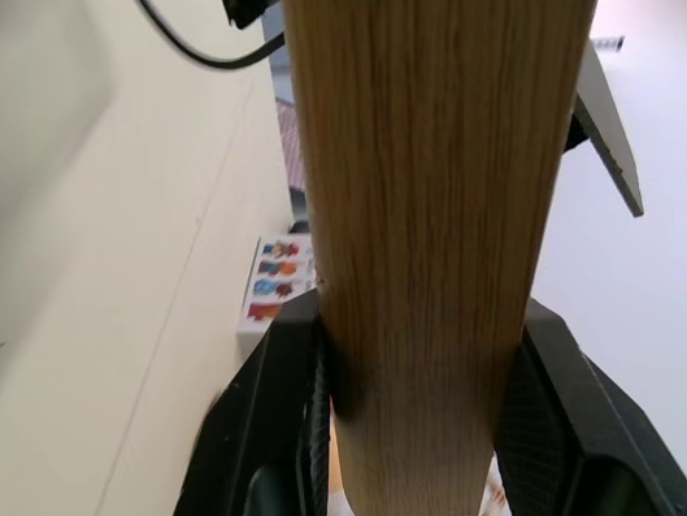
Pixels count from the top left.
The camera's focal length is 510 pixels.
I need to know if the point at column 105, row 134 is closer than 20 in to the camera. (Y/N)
Y
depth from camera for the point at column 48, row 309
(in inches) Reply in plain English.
9.0 in.
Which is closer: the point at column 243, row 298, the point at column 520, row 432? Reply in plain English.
That would be the point at column 520, row 432.
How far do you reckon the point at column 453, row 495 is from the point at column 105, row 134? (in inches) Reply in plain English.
They're about 10.1 in apart.
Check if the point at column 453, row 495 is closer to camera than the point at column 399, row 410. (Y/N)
N
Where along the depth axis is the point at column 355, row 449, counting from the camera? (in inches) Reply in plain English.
3.6 in from the camera.
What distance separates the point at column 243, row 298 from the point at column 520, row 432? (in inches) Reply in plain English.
Just about 19.9 in.
